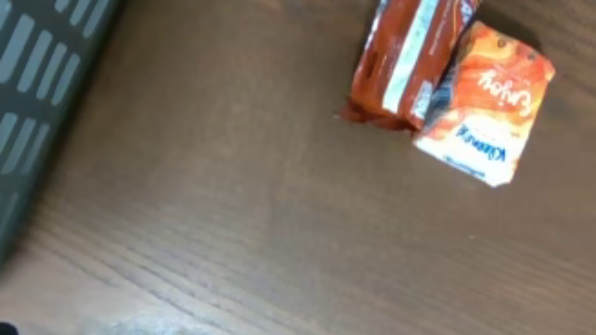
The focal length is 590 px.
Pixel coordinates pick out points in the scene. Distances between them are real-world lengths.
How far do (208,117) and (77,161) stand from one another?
7.7cm

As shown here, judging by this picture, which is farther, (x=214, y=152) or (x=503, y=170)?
(x=214, y=152)

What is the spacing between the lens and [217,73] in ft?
1.109

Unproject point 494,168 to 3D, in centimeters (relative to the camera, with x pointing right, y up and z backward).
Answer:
(10.1, 0.0, -30.4)

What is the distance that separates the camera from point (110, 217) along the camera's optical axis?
1.090ft

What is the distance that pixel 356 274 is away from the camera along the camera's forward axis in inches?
13.05

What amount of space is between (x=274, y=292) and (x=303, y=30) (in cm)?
15.0

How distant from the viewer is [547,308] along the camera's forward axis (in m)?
0.331

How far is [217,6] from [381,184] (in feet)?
0.457

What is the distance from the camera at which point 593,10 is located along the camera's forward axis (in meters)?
0.342

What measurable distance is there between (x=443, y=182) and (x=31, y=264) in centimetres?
23.4

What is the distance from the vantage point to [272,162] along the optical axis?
335mm

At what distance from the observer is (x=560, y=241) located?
1.094 feet

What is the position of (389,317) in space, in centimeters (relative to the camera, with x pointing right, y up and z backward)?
(5.1, -8.3, -33.0)

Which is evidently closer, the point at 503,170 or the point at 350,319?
the point at 503,170

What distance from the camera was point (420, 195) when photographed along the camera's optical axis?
0.335m

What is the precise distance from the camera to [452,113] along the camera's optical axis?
304 millimetres

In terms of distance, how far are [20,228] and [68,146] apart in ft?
0.171

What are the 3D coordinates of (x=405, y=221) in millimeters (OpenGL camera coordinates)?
(61, -30, -334)

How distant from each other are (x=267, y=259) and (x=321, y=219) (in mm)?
38
